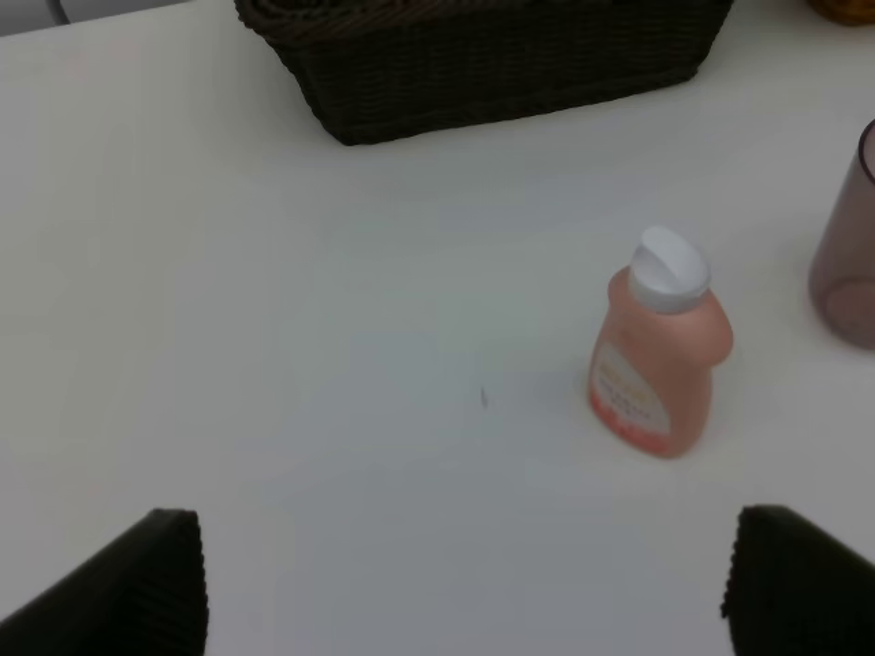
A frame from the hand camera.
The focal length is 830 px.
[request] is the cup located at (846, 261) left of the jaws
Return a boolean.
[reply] false
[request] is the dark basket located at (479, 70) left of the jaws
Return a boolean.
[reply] false
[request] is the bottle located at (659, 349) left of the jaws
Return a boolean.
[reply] false
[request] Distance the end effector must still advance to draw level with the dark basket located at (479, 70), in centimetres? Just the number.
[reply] 38
